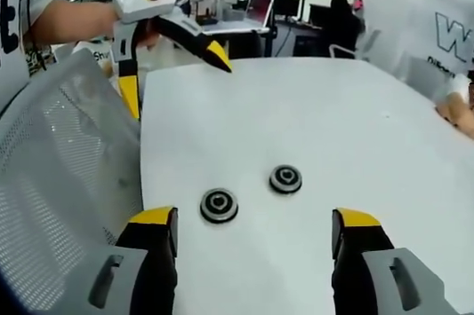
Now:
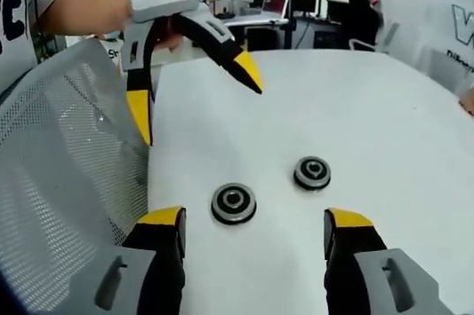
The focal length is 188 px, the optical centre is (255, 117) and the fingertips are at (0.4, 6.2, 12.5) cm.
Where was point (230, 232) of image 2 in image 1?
[217, 231]
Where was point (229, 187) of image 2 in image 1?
[215, 192]
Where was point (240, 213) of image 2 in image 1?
[225, 214]
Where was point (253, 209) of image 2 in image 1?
[235, 211]
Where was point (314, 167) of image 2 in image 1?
[287, 174]
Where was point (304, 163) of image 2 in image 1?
[278, 171]
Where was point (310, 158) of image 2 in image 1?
[284, 166]
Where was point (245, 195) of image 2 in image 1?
[229, 199]
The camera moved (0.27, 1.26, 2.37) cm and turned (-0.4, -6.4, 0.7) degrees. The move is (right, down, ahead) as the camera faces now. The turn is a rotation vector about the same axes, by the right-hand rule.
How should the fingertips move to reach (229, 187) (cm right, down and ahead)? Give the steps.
Same point in image 1: (215, 192)
Lens distortion: small
Corrected for the turn = (215, 192) rotated by (0.4, 6.4, -0.7) degrees = (237, 190)
Disparity in x = 237 - 229 = 8 px, too small to triangulate
Depth ≈ 17.7 cm
Right of the camera ≈ -2.5 cm
Down from the camera ≈ 7.0 cm
Offset = (right, down, depth) - fingertips = (-2.5, 7.0, 17.7) - (0.4, 6.2, 12.5) = (-2.9, 0.8, 5.2) cm
If I closed now, would that point be between the fingertips? no
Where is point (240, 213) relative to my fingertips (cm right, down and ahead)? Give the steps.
Same point in image 1: (225, 214)
Lens distortion: too large to triangulate
Depth ≈ 15.4 cm
Right of the camera ≈ -1.3 cm
Down from the camera ≈ 8.7 cm
Offset = (right, down, depth) - fingertips = (-1.3, 8.7, 15.4) - (0.4, 6.2, 12.5) = (-1.7, 2.5, 2.9) cm
If I closed now, would that point be between the fingertips? no
